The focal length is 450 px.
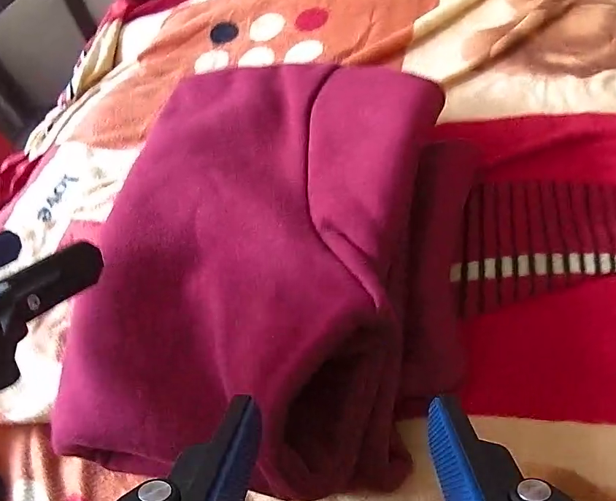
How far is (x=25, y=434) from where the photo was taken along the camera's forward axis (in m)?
0.23

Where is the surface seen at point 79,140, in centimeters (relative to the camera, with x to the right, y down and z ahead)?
(-23.3, -11.5, 40.5)

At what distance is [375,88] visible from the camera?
229mm

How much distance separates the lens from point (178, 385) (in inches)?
6.94

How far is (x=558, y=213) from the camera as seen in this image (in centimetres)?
22.2

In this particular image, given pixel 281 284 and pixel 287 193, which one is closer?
pixel 281 284

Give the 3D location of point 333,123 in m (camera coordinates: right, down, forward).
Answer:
(0.012, -0.066, 0.228)

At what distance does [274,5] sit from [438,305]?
356 mm

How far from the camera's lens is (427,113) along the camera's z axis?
8.27 inches

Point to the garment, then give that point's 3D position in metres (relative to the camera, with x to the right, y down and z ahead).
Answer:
(229,267), at (-0.035, 0.007, 0.200)

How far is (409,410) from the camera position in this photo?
186mm

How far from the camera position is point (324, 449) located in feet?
0.48

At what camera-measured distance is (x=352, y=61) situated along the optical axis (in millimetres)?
341

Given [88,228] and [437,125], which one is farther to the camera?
[88,228]

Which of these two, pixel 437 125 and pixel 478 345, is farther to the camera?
pixel 437 125

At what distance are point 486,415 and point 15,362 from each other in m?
0.18

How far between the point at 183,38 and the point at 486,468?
0.49 metres

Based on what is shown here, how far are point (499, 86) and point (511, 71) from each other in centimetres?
1.9
